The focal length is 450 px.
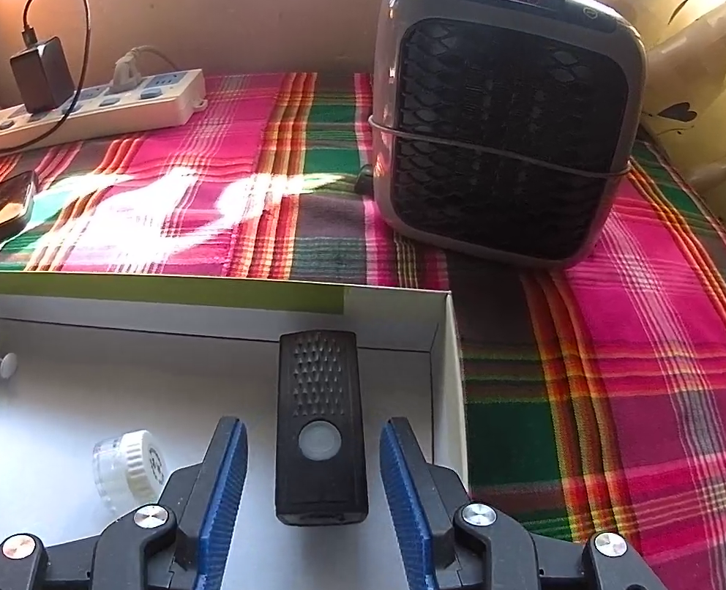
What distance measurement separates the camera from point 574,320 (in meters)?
0.20

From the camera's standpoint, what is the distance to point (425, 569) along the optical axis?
69 millimetres

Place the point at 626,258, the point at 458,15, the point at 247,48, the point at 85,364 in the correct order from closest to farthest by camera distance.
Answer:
the point at 458,15 → the point at 85,364 → the point at 626,258 → the point at 247,48

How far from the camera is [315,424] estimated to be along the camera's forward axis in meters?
0.13

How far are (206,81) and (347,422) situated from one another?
0.40m

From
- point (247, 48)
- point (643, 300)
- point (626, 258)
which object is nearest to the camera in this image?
point (643, 300)

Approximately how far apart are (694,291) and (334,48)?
1.282 feet

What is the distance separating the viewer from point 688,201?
0.30 metres

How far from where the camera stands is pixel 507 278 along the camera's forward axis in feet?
0.71

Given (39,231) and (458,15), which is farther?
(39,231)

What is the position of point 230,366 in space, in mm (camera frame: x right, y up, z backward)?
(-52, -28, -171)

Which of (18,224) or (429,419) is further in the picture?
(18,224)

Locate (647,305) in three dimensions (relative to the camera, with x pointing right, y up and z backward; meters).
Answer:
(0.157, -0.004, -0.211)

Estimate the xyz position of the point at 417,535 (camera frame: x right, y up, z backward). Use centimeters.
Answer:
(1.1, -4.5, -7.6)

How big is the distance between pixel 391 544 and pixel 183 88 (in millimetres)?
348

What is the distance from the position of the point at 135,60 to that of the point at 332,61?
199 mm

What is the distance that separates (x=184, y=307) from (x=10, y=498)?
10.8cm

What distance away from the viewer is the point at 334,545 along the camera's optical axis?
127mm

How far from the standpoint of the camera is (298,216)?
9.49 inches

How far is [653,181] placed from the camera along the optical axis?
311mm

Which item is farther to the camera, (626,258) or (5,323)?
(626,258)

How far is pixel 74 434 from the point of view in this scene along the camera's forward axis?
0.472 feet

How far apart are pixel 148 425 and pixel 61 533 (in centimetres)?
5.5
